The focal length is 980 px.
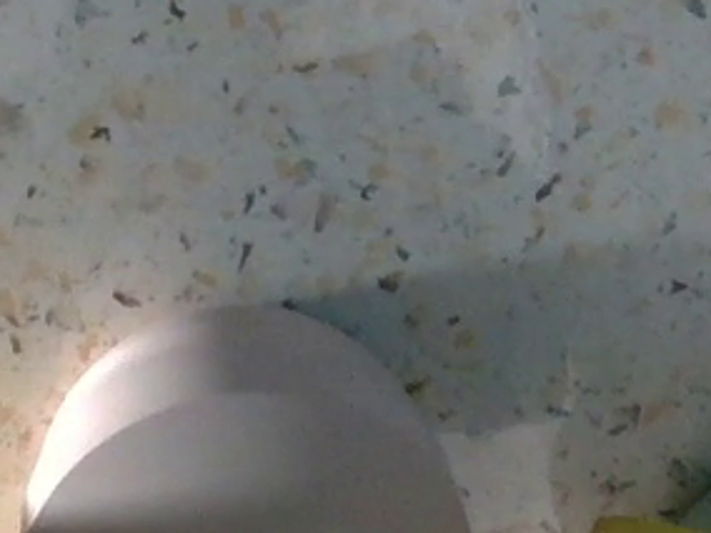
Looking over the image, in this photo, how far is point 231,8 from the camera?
89 mm

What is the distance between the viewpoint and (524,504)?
4.51 inches

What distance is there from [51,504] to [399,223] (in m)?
0.043

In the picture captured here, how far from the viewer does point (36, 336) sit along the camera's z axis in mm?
97

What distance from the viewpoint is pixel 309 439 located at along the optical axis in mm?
81

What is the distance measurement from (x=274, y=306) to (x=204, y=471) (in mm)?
25

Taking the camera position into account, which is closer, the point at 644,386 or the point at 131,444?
the point at 131,444

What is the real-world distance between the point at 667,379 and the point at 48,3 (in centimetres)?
7.7

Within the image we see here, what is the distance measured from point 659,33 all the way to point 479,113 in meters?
0.019

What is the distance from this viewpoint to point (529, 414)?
0.363ft

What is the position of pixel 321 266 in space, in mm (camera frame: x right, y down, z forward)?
(-4, 0, 100)

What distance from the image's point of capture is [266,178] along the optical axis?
95mm

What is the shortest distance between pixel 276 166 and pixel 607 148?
0.034 meters

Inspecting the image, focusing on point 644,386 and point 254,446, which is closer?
point 254,446

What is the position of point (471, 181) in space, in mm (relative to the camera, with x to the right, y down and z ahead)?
(12, -9, 100)

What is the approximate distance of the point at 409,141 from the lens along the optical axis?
97mm

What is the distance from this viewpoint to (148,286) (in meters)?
0.097

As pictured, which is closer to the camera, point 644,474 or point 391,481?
point 391,481

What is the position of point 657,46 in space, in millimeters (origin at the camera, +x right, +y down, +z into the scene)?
(30, -22, 98)

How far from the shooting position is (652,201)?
104 millimetres
